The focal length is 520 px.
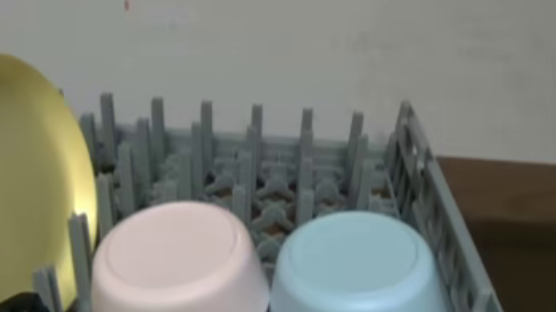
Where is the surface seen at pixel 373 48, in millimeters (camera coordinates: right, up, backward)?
(114, 128, -609)

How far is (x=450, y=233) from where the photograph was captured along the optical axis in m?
0.37

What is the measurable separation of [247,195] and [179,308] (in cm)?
23.7

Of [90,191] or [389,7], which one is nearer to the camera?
[90,191]

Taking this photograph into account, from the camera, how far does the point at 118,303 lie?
29.7 cm

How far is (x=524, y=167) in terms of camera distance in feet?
2.14

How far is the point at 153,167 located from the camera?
1.860 ft

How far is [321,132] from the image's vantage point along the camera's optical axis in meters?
0.66

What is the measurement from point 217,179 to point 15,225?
0.22m

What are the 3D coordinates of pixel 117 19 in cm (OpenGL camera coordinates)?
(-18.8, 16.0, -60.9)

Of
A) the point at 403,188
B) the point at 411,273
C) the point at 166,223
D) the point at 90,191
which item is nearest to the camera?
the point at 411,273

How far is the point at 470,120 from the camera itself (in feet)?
2.12

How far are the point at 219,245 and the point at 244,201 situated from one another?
0.10 meters

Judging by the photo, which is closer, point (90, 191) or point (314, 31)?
point (90, 191)

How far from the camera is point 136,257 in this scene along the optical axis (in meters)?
0.32

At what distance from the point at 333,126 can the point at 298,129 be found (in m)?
0.04

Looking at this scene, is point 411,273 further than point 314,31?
No

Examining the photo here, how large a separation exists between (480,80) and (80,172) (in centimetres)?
46.4

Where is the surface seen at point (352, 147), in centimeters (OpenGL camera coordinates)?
(8.1, 1.0, -55.8)

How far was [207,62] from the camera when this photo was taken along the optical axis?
0.63 m

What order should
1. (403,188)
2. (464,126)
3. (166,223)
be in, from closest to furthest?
(166,223) < (403,188) < (464,126)

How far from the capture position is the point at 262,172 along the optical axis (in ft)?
1.89

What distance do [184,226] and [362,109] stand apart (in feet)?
1.18
